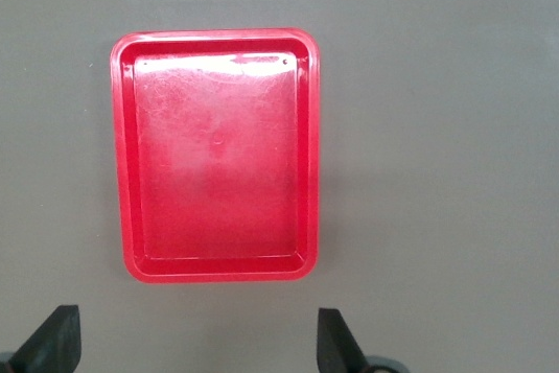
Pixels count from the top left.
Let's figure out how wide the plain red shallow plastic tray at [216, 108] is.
Around 26.3 cm across.
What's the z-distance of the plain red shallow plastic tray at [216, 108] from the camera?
About 54.7 cm from the camera.
